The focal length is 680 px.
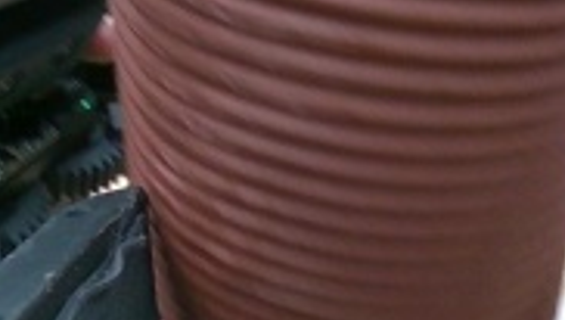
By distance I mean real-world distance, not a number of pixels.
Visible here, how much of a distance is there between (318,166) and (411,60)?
0.75 inches

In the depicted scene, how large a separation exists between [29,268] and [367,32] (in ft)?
0.152

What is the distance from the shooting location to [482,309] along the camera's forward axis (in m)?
0.104

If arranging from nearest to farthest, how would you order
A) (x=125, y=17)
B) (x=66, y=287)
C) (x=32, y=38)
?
(x=66, y=287)
(x=125, y=17)
(x=32, y=38)

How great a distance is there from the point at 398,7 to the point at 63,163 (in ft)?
0.401

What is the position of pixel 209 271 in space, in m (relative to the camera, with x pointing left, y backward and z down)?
(0.011, -0.104, 0.017)

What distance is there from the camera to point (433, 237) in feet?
0.312

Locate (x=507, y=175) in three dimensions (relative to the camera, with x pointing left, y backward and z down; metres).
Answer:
(-0.032, -0.093, 0.002)

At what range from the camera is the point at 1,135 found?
0.536 feet

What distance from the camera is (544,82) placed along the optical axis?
0.088 meters

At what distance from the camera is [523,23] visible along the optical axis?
0.082m

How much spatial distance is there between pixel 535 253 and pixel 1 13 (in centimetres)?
11.6

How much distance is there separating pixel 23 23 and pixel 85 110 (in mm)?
34

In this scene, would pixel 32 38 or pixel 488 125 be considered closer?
pixel 488 125

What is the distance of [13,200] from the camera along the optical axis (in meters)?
0.163

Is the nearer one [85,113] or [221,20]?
[221,20]

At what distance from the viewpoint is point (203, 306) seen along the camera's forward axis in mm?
109

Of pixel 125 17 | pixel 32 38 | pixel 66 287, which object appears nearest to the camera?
pixel 66 287

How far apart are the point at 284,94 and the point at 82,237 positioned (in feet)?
0.098

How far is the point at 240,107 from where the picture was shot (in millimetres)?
92

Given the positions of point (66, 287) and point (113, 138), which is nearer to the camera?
point (66, 287)

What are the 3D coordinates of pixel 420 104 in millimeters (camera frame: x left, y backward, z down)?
(-18, -86, -7)

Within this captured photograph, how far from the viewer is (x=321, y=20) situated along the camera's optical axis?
8.2 centimetres
